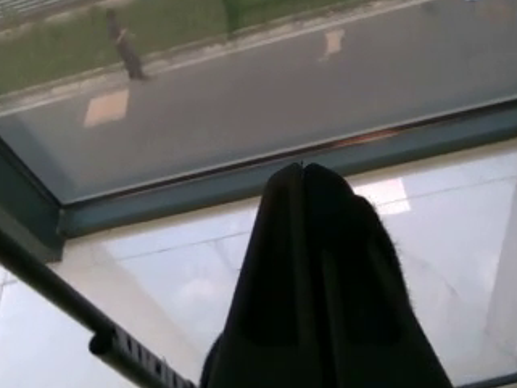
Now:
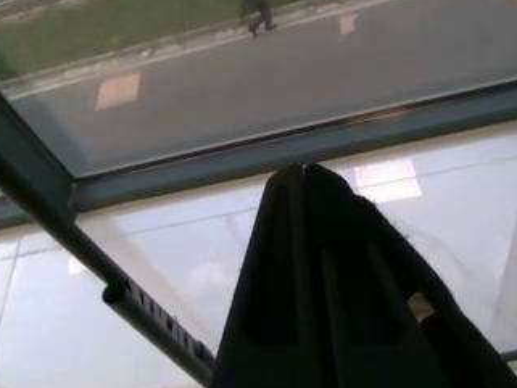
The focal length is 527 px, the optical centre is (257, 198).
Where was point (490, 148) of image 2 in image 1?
[476, 170]
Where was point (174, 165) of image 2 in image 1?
[162, 188]
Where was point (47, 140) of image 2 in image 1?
[33, 165]
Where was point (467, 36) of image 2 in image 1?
[452, 59]
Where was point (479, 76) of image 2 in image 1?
[464, 98]
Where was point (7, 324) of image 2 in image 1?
out of view
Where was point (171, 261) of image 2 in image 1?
[160, 286]
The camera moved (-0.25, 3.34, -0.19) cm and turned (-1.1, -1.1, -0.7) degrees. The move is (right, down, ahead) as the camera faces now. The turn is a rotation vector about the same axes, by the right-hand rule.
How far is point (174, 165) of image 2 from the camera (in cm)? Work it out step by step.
Match in image 1: (162, 188)
Lens distortion: small
Without the rotation = (162, 188) rotated by (1.1, 1.1, 0.7) degrees = (173, 177)
Parallax in y = 177 - 165 = 12 px
Pixels from centre = 177 - 198 = -21 px
Depth = (focal length * move down - pixels from centre * move ahead) / parallax = (527 * 3.34 - (-21) * (-0.19)) / 12 = (1760.18 - 3.99) / 12 = 1756.19 / 12 = 146.3 cm
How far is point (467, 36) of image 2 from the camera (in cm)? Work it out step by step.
Match in image 1: (452, 59)
Lens distortion: small
Without the rotation = (452, 59) rotated by (1.1, 1.1, 0.7) degrees = (466, 50)
Parallax in y = 50 - 36 = 14 px
Pixels from centre = 50 - 198 = -148 px
Depth = (focal length * move down - pixels from centre * move ahead) / parallax = (527 * 3.34 - (-148) * (-0.19)) / 14 = (1760.18 - 28.12) / 14 = 1732.06 / 14 = 123.7 cm
